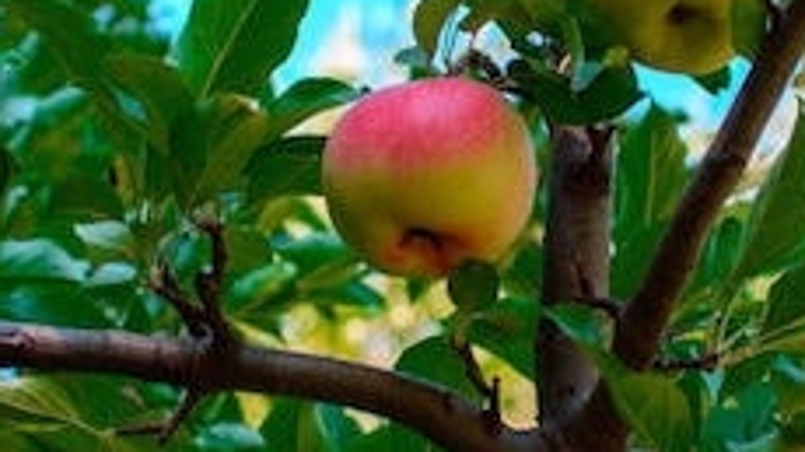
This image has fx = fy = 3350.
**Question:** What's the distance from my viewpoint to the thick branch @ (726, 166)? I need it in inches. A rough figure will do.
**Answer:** 41

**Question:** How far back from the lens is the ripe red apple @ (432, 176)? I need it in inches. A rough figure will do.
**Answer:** 44

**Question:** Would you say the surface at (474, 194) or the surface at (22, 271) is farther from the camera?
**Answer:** surface at (22, 271)

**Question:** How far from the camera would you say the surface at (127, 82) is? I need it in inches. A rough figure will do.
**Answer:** 45

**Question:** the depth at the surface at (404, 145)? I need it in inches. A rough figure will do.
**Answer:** 45

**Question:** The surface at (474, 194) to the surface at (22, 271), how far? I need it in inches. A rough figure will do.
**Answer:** 14

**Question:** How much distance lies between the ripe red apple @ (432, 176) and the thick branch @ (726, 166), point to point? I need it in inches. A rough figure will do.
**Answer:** 5

